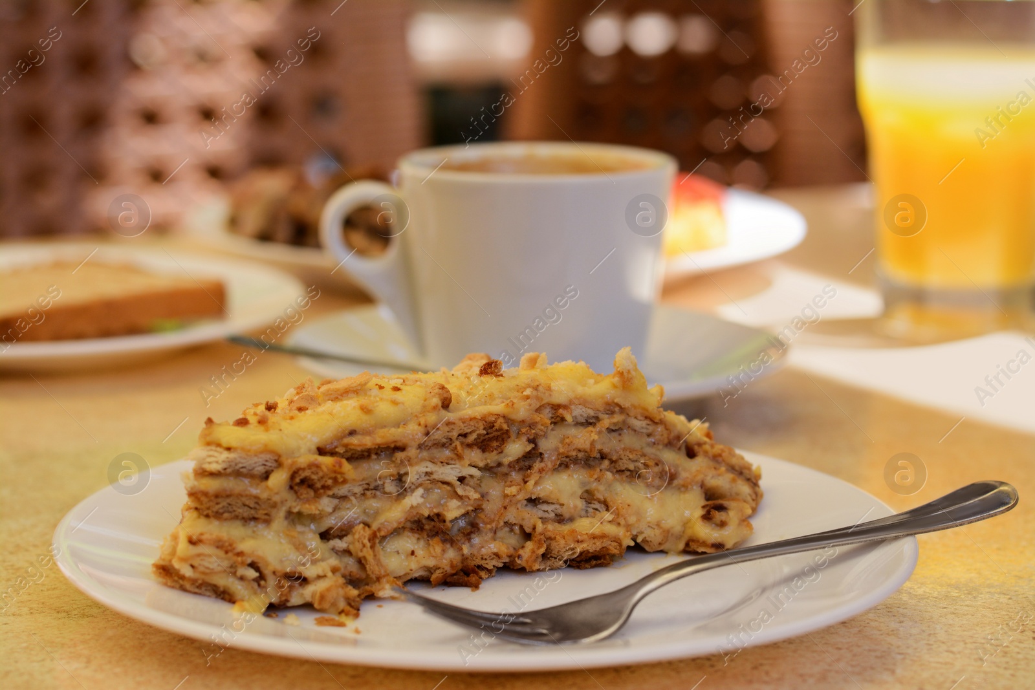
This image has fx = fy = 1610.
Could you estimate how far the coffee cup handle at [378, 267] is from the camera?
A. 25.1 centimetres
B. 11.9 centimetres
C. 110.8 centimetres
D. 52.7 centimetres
D.
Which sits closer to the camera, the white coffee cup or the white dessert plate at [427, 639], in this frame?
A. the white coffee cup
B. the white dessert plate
B.
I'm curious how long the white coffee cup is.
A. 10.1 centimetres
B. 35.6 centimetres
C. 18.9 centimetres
A.
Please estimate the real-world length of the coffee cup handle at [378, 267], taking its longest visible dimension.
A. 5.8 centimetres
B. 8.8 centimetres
A.
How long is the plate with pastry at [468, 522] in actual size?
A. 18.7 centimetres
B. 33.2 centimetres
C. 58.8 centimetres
A.
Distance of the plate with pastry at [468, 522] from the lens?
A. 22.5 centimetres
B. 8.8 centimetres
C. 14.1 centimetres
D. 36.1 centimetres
D.
